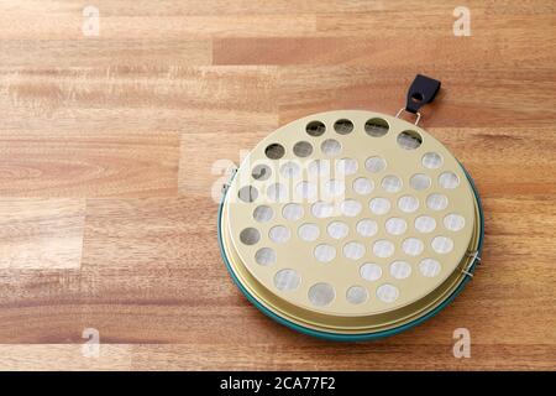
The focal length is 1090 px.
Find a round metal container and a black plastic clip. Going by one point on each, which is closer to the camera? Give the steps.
Round metal container: at (350, 224), depth ~ 55.2 cm
Black plastic clip: at (420, 95), depth ~ 61.2 cm
Compare the depths: 55.2 < 61.2
Closer: round metal container
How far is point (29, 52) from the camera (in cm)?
64.7
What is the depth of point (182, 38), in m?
0.65
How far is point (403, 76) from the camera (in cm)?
62.6
